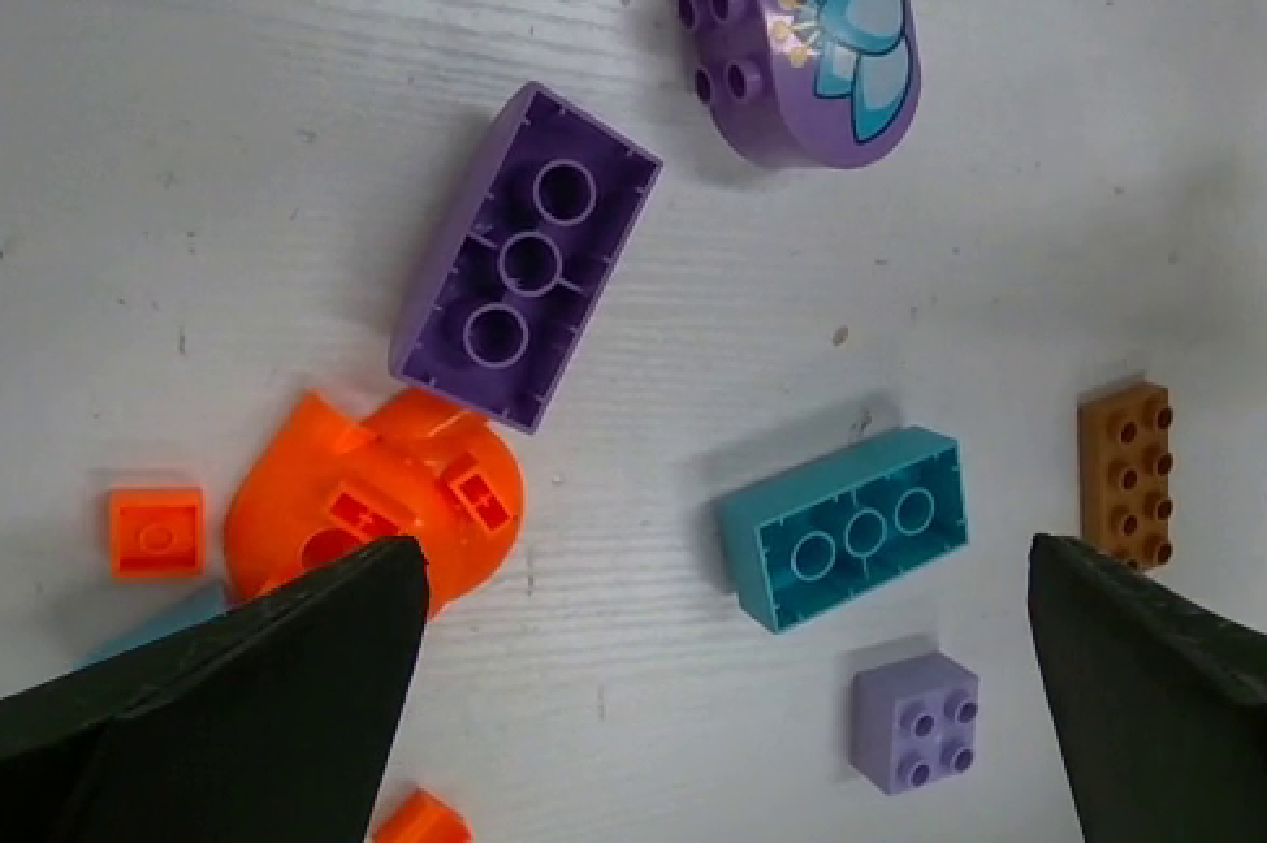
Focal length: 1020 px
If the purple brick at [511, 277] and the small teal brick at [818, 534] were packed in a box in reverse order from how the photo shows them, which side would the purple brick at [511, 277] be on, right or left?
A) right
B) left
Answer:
A
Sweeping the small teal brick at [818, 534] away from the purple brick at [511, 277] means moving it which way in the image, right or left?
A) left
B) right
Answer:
B
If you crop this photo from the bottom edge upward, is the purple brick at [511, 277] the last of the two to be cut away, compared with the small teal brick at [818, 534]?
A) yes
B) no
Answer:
A
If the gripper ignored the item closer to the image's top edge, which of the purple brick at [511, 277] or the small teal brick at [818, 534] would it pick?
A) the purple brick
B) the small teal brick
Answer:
B
